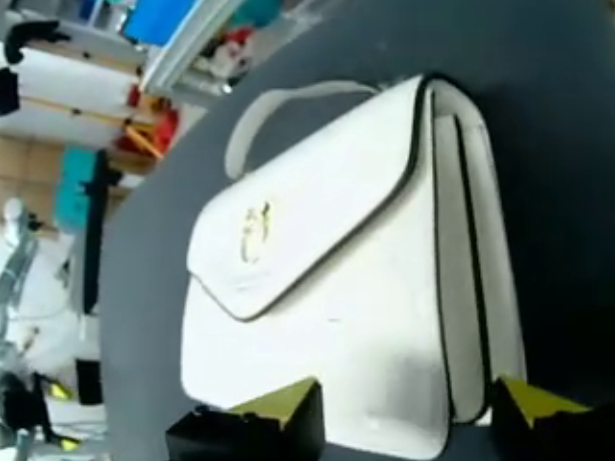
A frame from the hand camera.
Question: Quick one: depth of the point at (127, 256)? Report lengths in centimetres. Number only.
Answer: 72.2

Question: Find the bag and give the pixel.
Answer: (327, 271)

